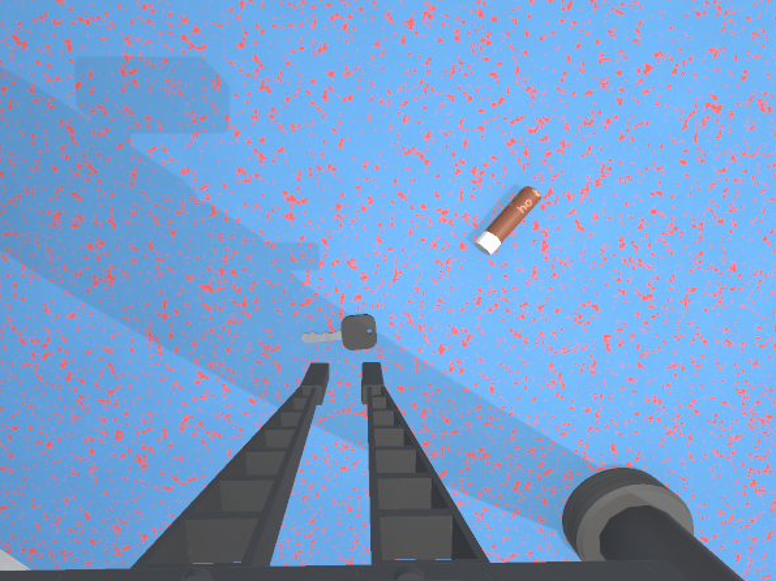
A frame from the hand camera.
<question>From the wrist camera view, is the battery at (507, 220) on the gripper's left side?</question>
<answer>no</answer>
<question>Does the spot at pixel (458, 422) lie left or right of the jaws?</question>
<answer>right</answer>
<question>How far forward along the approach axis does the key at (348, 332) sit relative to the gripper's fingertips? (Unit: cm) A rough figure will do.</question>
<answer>roughly 6 centimetres</answer>
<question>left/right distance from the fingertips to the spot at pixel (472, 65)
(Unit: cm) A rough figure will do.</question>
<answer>right 8 centimetres</answer>
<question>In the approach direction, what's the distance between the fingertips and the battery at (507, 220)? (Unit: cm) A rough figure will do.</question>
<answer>roughly 5 centimetres</answer>
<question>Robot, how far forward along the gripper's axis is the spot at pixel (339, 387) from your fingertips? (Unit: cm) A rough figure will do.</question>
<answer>roughly 7 centimetres</answer>
